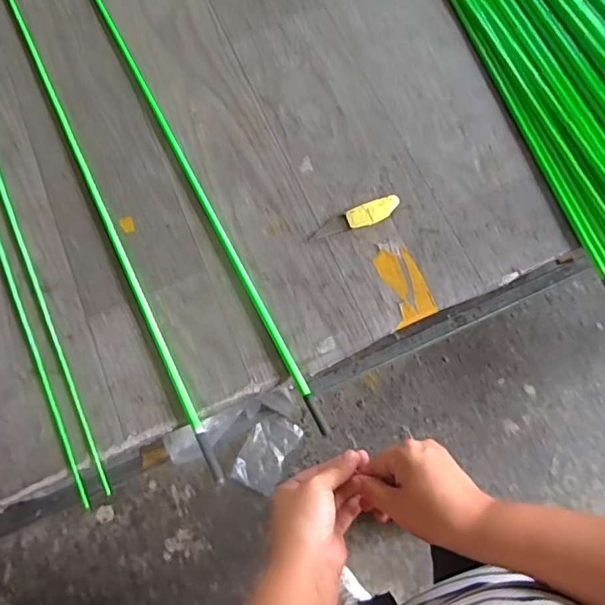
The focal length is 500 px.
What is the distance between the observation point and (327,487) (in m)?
0.409

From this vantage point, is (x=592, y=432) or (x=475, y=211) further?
(x=592, y=432)

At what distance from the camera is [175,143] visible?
547 mm

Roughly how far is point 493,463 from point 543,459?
0.116 meters

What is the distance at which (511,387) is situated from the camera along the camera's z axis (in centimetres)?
120.9

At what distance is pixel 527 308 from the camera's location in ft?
4.084

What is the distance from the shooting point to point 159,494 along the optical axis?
3.896 ft

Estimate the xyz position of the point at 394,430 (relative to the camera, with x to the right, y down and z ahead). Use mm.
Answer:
(228, 314, 1222)

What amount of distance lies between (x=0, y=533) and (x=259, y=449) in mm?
541

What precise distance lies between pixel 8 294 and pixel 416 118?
0.469 meters

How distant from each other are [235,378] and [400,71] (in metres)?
0.399

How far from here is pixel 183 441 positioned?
1.032m

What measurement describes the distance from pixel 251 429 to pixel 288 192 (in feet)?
2.656

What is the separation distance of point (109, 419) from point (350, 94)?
428 millimetres

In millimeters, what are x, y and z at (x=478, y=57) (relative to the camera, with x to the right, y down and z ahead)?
(207, -289, 567)

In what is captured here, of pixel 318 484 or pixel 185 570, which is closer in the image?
pixel 318 484

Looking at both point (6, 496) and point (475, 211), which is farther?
point (475, 211)

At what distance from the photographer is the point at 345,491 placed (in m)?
0.463

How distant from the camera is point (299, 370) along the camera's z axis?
1.565ft

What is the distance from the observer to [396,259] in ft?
1.661

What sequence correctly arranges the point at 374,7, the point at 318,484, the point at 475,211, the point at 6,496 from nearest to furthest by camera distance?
the point at 318,484
the point at 6,496
the point at 475,211
the point at 374,7

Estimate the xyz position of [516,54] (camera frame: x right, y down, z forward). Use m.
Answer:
(0.249, -0.288, 0.557)

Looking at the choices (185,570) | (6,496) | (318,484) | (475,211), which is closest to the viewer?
(318,484)
